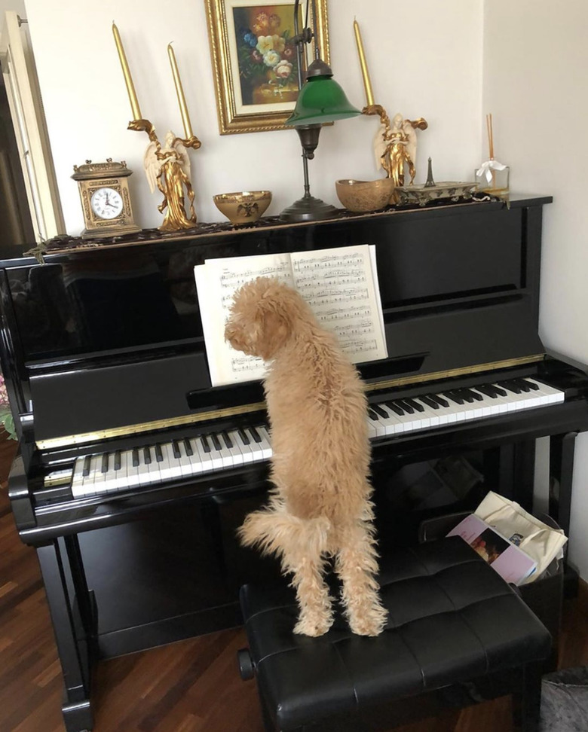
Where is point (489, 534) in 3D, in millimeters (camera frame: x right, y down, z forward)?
(560, 483, 1737)

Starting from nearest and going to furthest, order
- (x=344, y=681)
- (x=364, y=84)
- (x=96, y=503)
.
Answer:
(x=344, y=681) < (x=96, y=503) < (x=364, y=84)

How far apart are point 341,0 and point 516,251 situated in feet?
3.25

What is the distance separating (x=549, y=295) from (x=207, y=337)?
113cm

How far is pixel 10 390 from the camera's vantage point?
1561 millimetres

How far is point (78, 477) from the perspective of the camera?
1.42 m

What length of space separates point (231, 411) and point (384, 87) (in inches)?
49.7

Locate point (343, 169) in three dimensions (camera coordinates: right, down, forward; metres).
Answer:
(0.17, -0.68, 2.11)

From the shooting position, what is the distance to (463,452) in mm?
1634

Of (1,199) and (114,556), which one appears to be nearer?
(114,556)

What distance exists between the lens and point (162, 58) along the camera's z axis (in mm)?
1863

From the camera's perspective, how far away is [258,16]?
190 cm

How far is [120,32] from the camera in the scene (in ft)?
5.96

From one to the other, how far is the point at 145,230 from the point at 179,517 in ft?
2.92

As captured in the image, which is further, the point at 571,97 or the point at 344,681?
the point at 571,97

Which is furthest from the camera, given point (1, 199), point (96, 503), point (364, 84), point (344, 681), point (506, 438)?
point (1, 199)

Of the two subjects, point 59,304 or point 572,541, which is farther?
point 572,541

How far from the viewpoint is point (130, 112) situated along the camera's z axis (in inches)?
73.5

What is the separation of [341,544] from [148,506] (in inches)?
18.3

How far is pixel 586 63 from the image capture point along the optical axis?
65.0 inches

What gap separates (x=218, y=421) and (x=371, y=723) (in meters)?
0.82

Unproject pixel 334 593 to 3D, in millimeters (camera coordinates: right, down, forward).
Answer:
(91, 517, 1374)

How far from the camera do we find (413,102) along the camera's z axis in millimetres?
2109
